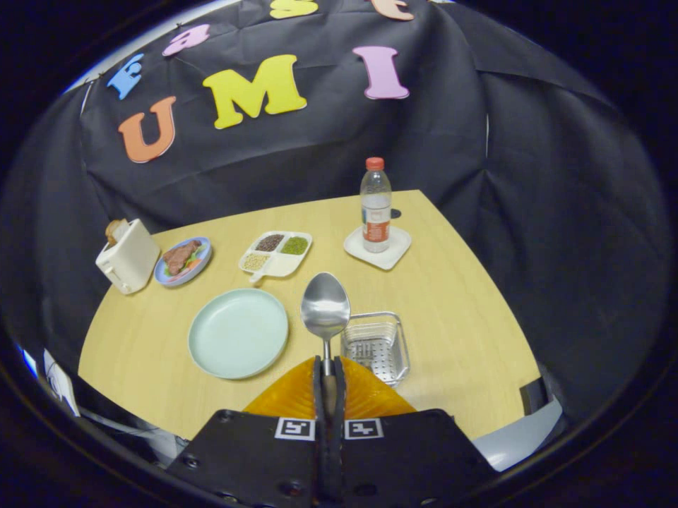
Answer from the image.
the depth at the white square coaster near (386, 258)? 48 cm
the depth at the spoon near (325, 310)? 16 cm
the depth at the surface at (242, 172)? 79 cm
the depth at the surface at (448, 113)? 64 cm
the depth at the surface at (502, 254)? 82 cm
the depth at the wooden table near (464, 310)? 35 cm
